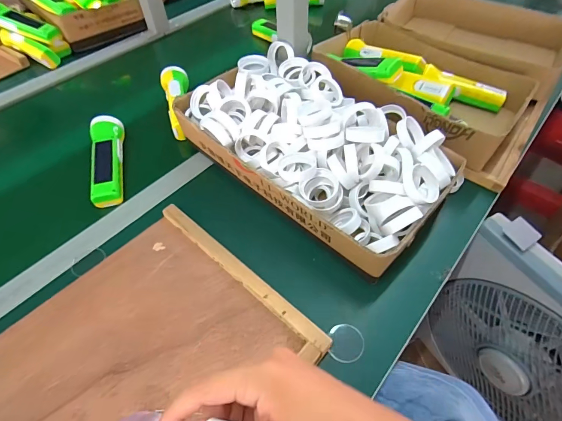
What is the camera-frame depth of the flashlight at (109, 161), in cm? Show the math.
Edge pixels: (107, 115), (107, 207)
Actual size across the line of sight ≈ 15.3 cm
Size in pixels = 207 - 115 = 92 px
Focal length ≈ 340 px
Depth = focal length · actual size / size in pixels = 340 · 15.3 / 92 = 56.5 cm
